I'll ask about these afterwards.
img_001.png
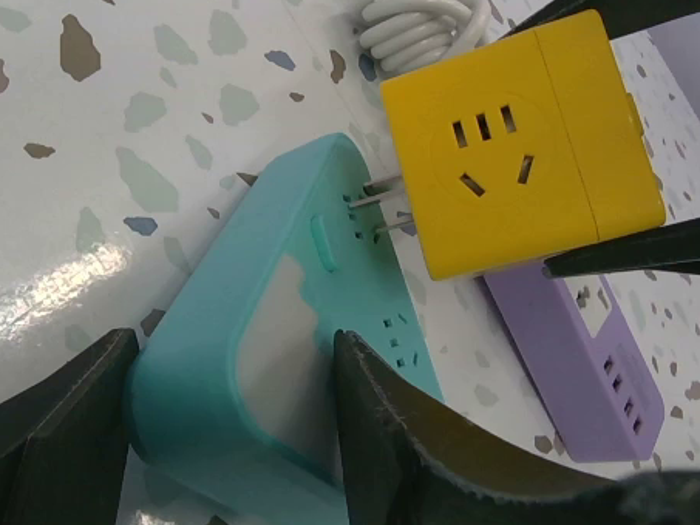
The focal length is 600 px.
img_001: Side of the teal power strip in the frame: left.
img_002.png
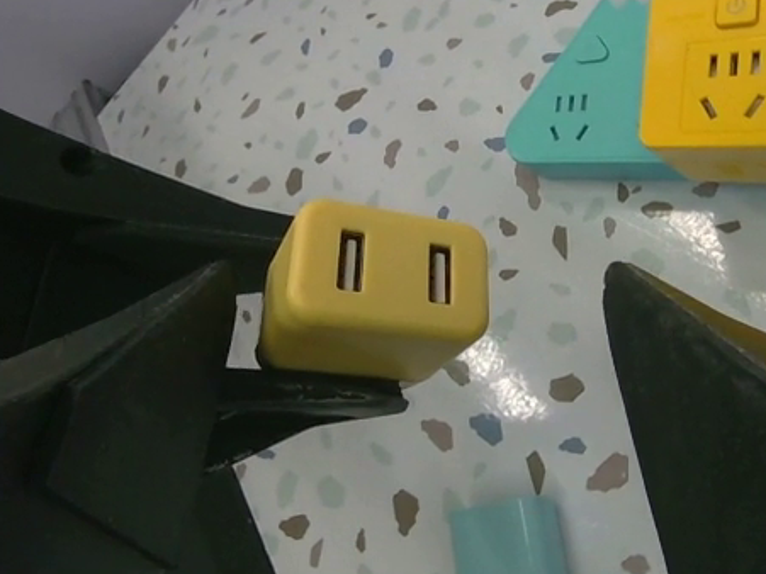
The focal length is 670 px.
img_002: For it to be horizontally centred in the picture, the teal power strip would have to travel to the left.
